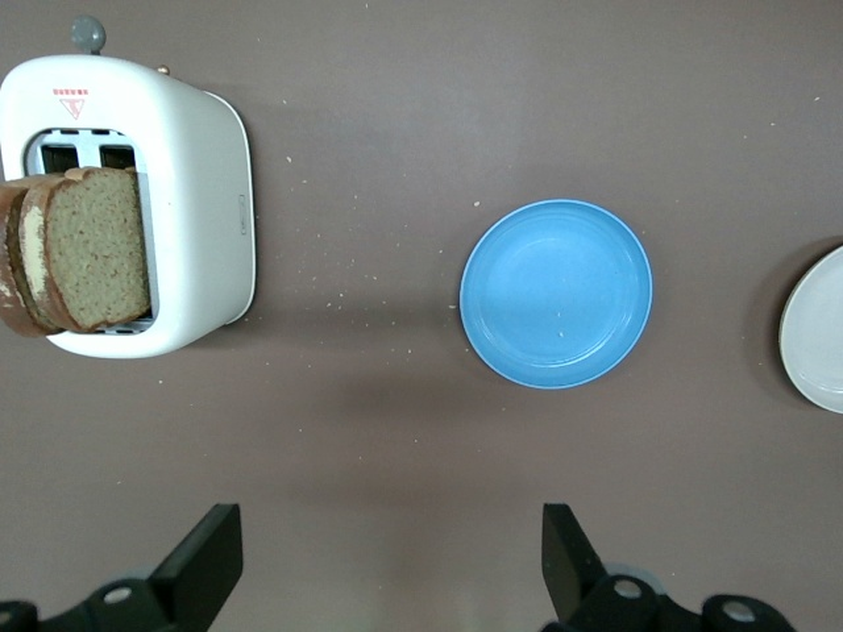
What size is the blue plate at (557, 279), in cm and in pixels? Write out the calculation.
True size ≈ 19.6 cm
Edges: (461, 294), (651, 294)
Size in the image = 651 - 461 = 190 px
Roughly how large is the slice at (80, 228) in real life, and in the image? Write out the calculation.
True size ≈ 10.7 cm
Edges: (74, 169), (92, 331)
Size in the image = sqrt((92 - 74)^2 + (331 - 169)^2) = 163 px
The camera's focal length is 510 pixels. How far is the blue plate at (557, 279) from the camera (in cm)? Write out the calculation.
Depth = focal length * true size / size in the image = 510 * 19.6 / 190 = 52.6 cm
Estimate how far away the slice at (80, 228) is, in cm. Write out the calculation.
Depth = focal length * true size / size in the image = 510 * 10.7 / 163 = 33.5 cm
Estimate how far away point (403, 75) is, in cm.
49.8
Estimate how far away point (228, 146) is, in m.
0.457
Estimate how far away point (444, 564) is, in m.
0.627
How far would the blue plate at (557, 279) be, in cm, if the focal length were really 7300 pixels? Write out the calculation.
Depth = focal length * true size / size in the image = 7300 * 19.6 / 190 = 753.1 cm
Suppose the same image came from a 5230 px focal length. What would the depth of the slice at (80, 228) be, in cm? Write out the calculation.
Depth = focal length * true size / size in the image = 5230 * 10.7 / 163 = 343.3 cm
